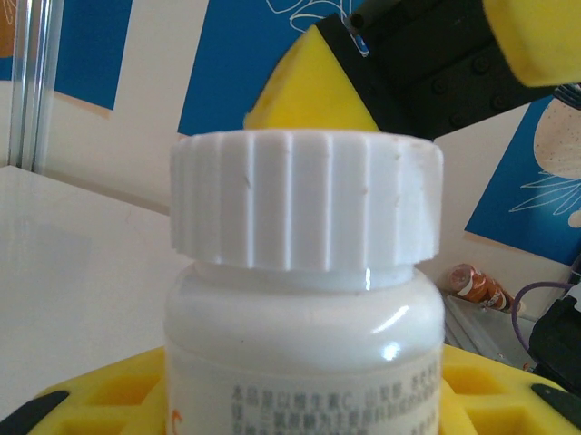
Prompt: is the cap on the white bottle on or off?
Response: the cap is on and the bottle looks shut.

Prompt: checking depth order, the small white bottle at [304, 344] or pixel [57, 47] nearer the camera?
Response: The small white bottle at [304, 344], by the look of it.

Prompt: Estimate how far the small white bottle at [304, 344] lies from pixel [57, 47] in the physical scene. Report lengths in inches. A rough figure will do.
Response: About 28 inches apart.

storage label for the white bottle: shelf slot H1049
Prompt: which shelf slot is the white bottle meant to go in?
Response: slot H1049

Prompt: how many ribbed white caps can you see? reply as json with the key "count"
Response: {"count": 1}

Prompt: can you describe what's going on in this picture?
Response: a white plastic bottle with printed text fills the front of the view, with yellow and black gripper parts around it. behind it there's a pale surface and a light wall with blue decorated panels. off to the right there's a reddish-brown item and a purple cable.

